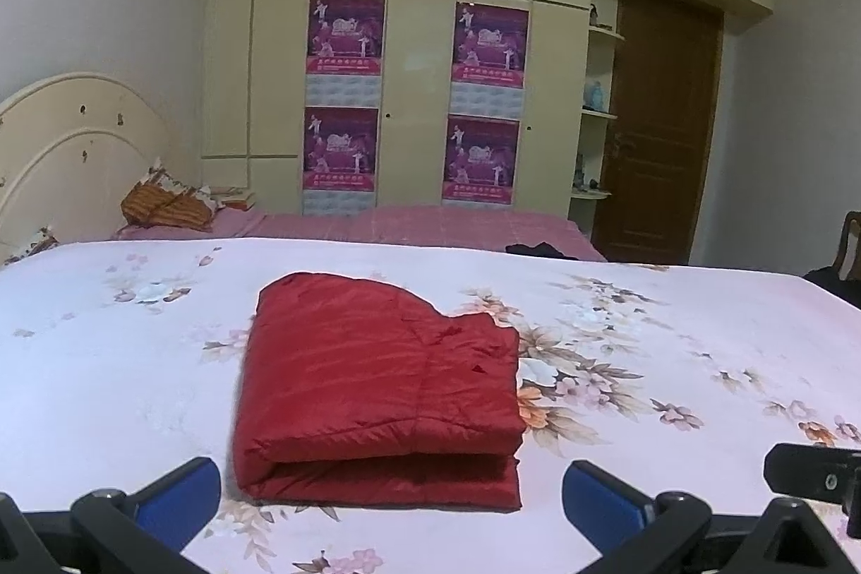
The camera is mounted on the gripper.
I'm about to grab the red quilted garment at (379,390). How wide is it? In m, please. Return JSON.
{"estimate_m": 0.231}

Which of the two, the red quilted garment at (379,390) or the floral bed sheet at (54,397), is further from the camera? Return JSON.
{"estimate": "floral bed sheet"}

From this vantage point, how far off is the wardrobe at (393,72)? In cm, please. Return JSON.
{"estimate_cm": 247.2}

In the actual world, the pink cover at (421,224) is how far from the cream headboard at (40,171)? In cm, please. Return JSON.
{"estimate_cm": 143.8}

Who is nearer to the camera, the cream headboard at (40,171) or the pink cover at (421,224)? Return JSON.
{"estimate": "cream headboard"}

